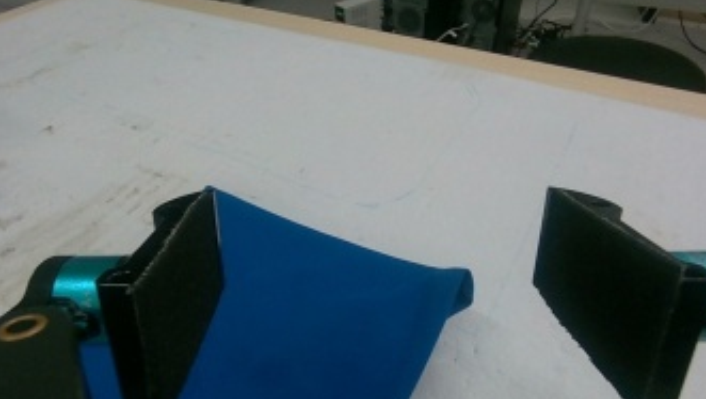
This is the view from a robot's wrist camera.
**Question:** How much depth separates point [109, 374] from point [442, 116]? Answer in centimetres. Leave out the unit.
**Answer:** 15.9

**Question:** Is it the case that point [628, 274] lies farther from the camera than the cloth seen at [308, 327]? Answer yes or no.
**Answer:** No

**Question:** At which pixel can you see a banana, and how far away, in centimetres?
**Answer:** Not in the image

